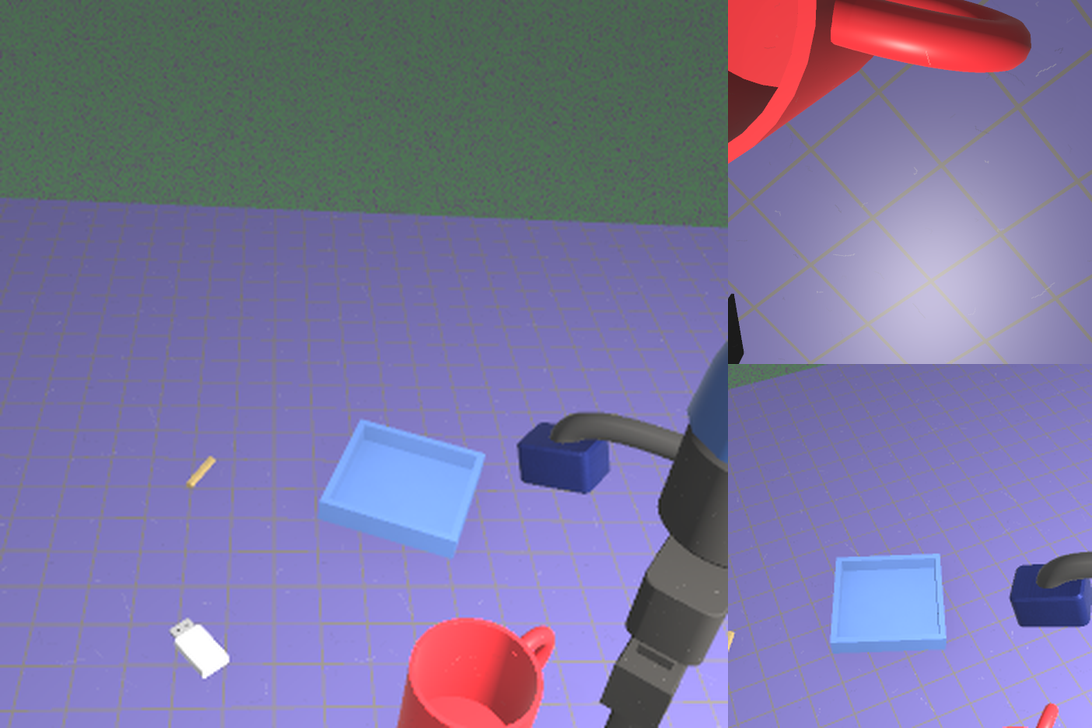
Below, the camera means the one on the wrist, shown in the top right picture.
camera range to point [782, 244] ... 19.8cm
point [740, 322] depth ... 21.3cm
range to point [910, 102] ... 17.2cm
